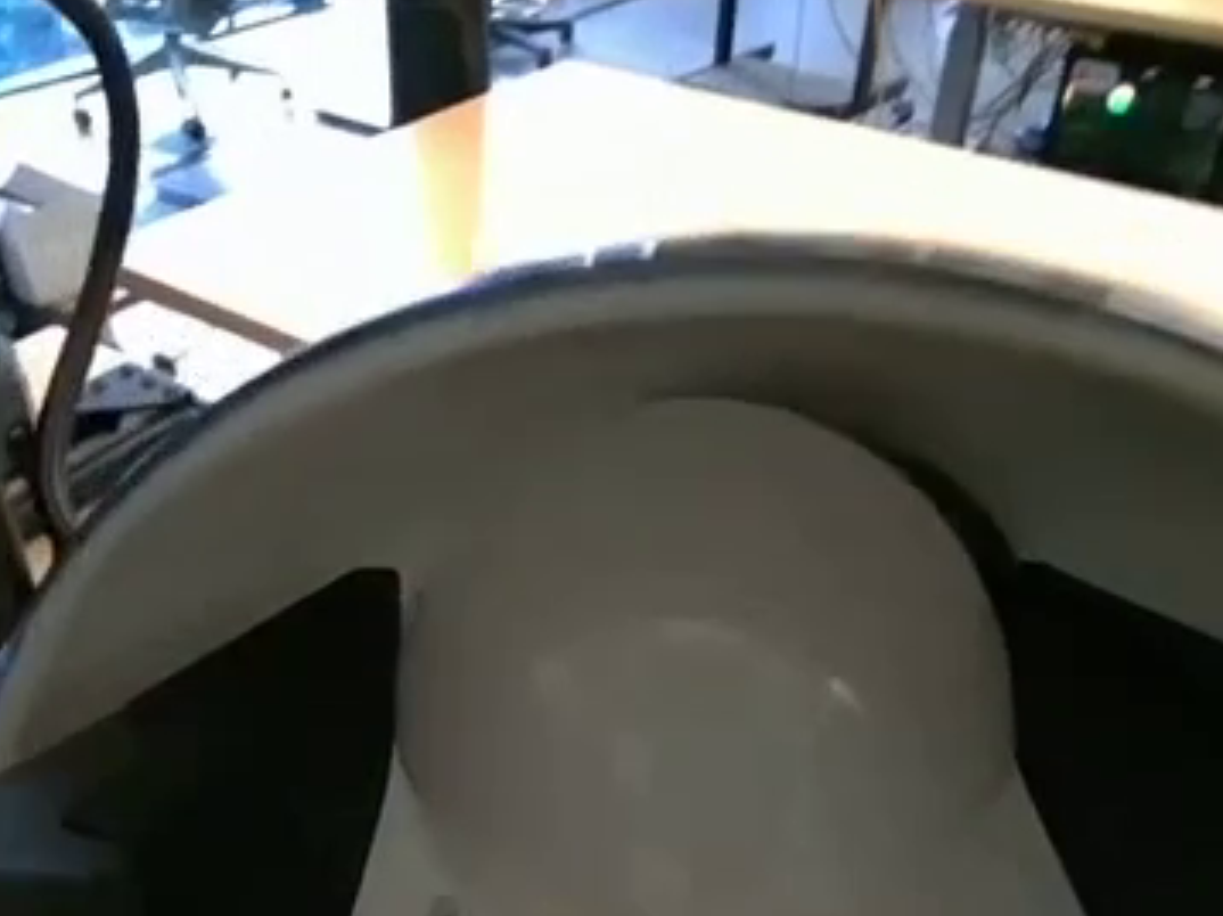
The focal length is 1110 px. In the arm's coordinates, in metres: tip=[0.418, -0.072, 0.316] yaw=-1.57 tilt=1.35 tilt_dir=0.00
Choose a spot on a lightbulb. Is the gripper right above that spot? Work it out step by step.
Lightbulb: pixel (705, 671)
Where the gripper would land: (707, 616)
Offset right in the image ≈ -0.002 m
Offset up in the image ≈ -0.018 m
Image right, in the arm's axes = (cos(yaw), sin(yaw)) = (cos(-1.57), sin(-1.57)) = (0.001, -1.000)
Image up, in the arm's axes = (-sin(yaw), cos(yaw)) = (1.000, 0.001)
Move = offset right * image right + offset up * image up = -0.002 * (0.001, -1.000) + (-0.018) * (1.000, 0.001) = (-0.018, 0.002) m
New position = tip + move = (0.418, -0.072) + (-0.018, 0.002) = (0.400, -0.070) m
Length of the move = sqrt((-0.018)^2 + 0.002^2) = 0.018 m
Lined up (within 0.02 m)? 0.018 < 0.02, so yes
